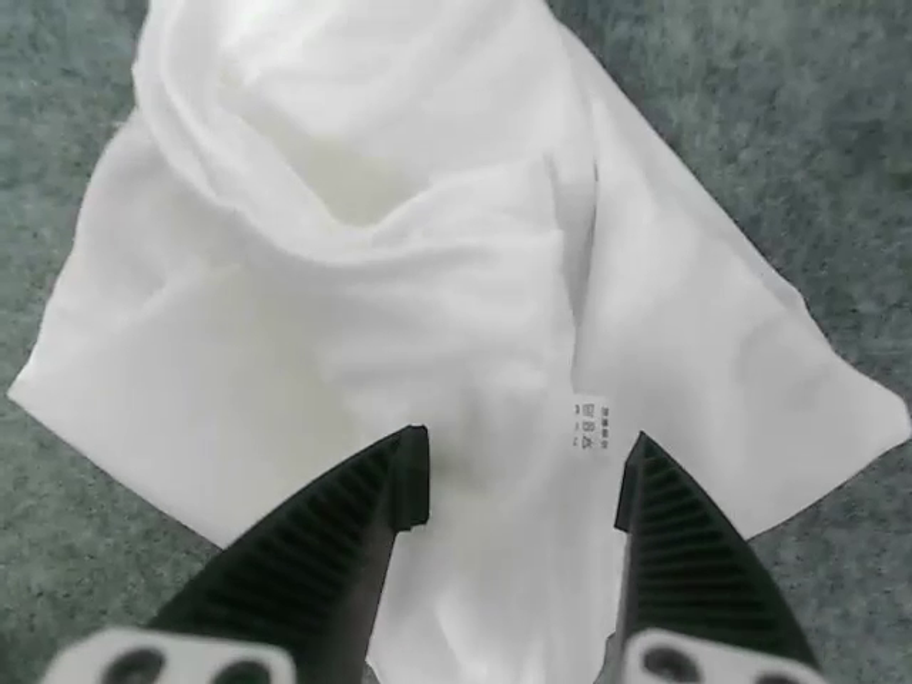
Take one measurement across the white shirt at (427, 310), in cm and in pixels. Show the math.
Physical size ≈ 13.8 cm
Edges: (188, 525), (643, 118)
Size in the image = √((643 - 188)² + (525 - 118)²) = 610 px
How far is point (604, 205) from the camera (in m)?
0.127
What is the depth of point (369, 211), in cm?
12.8
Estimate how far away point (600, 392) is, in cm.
13.5
